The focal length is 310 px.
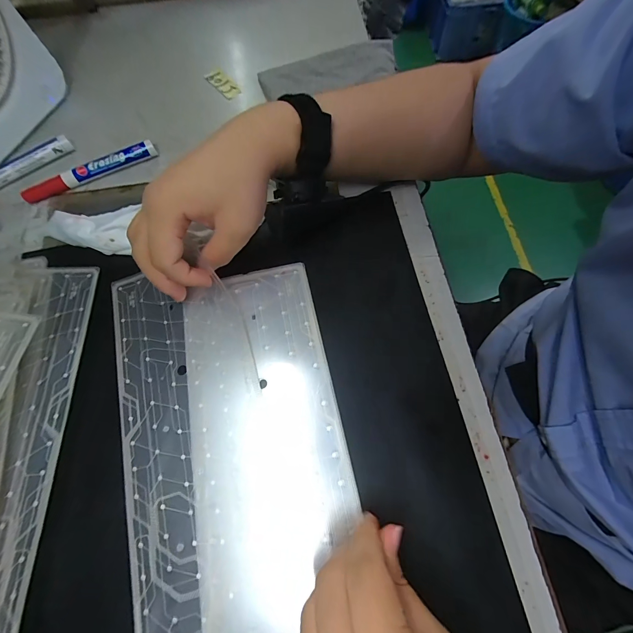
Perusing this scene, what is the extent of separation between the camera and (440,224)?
1197 millimetres

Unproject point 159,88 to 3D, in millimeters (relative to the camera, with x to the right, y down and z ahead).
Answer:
(-197, -286, 394)

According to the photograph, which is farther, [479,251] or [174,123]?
[479,251]

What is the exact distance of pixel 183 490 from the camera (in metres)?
0.228

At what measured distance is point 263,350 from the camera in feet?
0.862

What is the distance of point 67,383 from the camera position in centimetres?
24.4

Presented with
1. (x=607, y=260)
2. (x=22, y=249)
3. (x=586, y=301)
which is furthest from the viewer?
(x=22, y=249)

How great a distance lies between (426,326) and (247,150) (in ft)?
0.647

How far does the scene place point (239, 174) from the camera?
22.1 cm

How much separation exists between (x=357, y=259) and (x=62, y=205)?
32.0 centimetres

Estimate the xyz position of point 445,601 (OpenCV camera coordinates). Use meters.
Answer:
(0.082, 0.181, 0.200)

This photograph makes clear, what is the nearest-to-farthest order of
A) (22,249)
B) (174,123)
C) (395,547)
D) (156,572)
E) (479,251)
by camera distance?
(395,547), (156,572), (22,249), (174,123), (479,251)

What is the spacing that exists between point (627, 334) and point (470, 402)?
12.6cm

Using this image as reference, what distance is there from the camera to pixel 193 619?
20.1 centimetres

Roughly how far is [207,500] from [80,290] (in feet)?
0.674

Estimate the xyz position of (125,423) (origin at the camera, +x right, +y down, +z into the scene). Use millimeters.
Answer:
(-151, 84, 248)

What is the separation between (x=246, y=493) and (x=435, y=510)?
13.4 centimetres

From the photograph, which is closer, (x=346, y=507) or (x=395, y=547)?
(x=395, y=547)

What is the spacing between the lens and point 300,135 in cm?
23.3

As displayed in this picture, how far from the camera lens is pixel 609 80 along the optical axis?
0.190 m

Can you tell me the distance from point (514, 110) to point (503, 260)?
1.235m

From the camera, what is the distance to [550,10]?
1.713 metres
